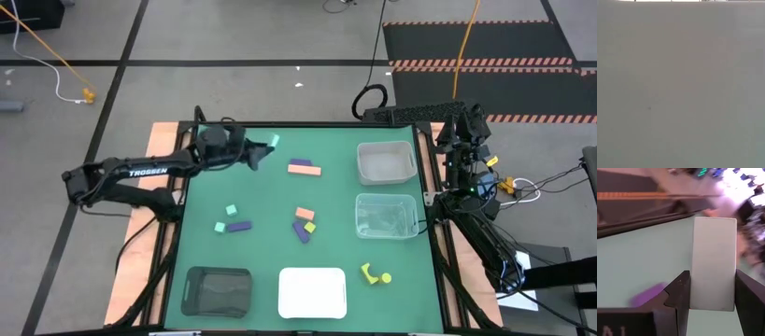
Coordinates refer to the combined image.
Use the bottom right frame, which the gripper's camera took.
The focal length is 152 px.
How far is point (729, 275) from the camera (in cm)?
9.8
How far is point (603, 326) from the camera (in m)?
0.036
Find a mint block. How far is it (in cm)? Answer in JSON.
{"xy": [714, 263], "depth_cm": 10.0}
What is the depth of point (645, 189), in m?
2.268
